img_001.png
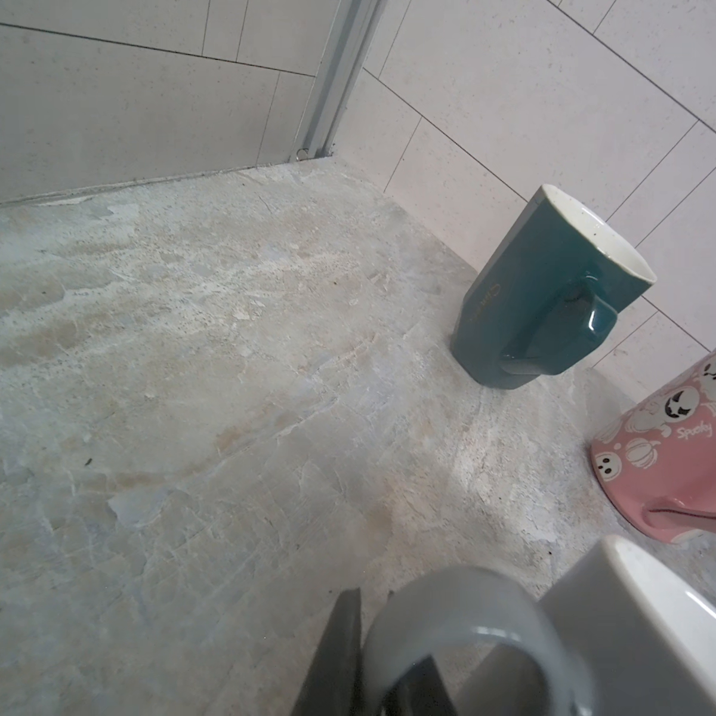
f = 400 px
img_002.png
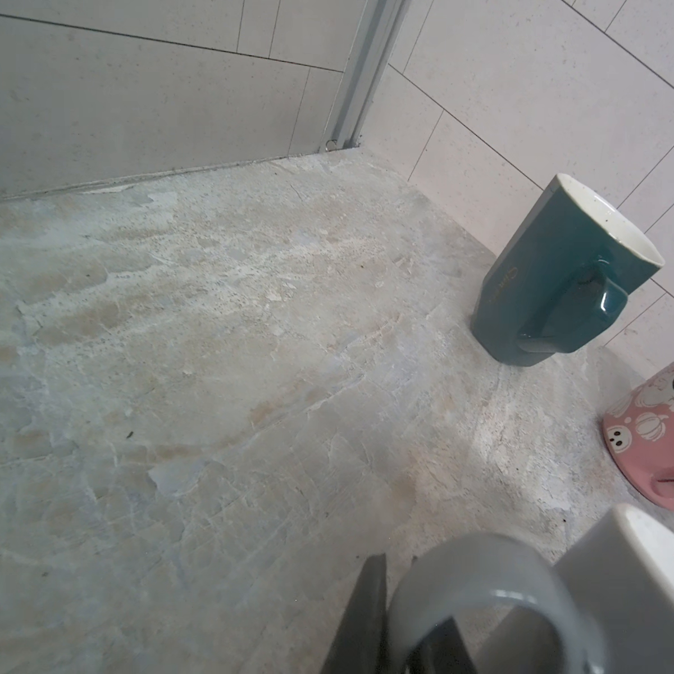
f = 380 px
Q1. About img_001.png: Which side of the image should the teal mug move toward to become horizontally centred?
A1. Left.

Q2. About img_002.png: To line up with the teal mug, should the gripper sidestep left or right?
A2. Right.

